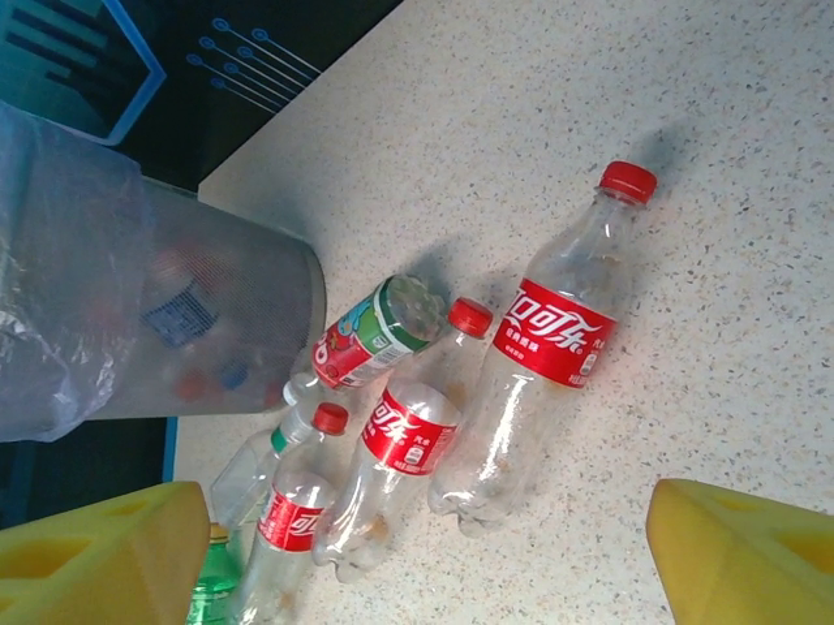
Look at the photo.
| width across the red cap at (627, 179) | 1.7 centimeters |
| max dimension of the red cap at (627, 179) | 2.9 centimeters |
